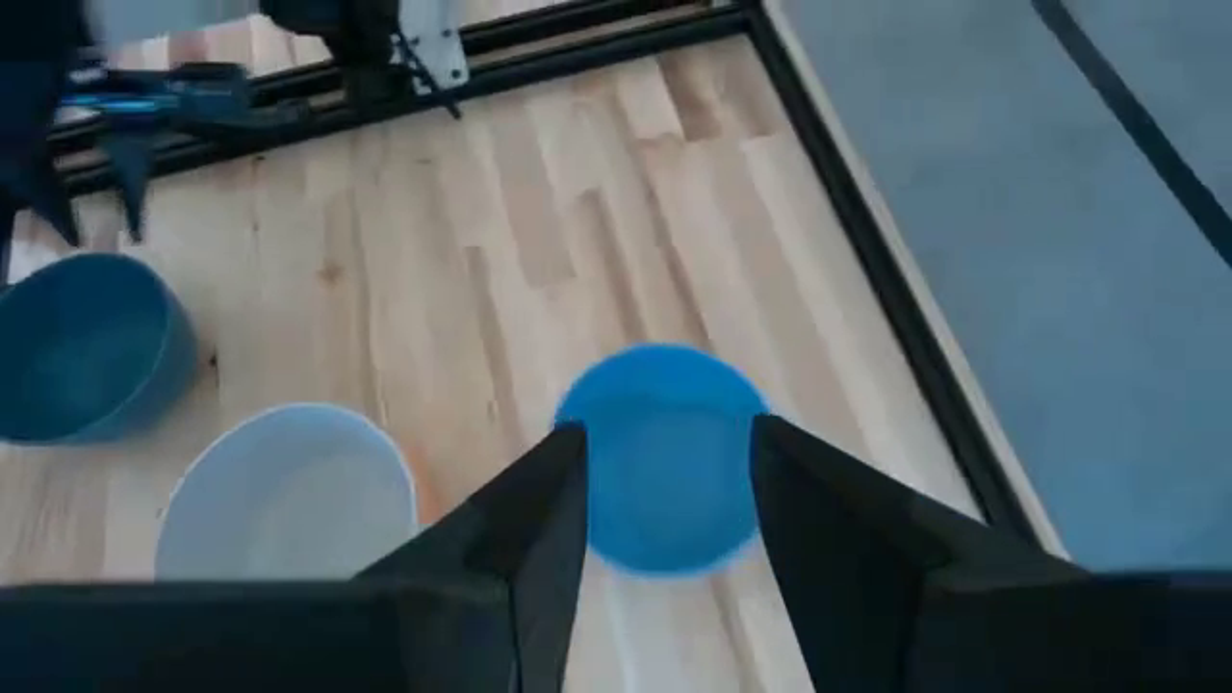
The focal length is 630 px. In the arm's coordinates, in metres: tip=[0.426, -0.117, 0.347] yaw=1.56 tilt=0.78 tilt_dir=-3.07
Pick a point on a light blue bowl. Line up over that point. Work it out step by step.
Light blue bowl: at (665, 405)
Where the gripper would land: (671, 572)
Offset right in the picture ≈ -0.001 m
Offset up in the picture ≈ 0.122 m
Picture right, in the arm's axes = (cos(yaw), sin(yaw)) = (cos(1.56), sin(1.56)) = (0.011, 1.000)
Picture up, in the arm's axes = (-sin(yaw), cos(yaw)) = (-1.000, 0.011)
Move = offset right × picture right + offset up × picture up = -0.001 × (0.011, 1.000) + 0.122 × (-1.000, 0.011) = (-0.122, 0.000) m
Goal = tip + move = (0.426, -0.117) + (-0.122, 0.000) = (0.304, -0.117) m
Length of the move = √((-0.122)² + 0.000²) = 0.122 m
Already lined up (within 0.02 m)? 0.122 ≥ 0.02, so no
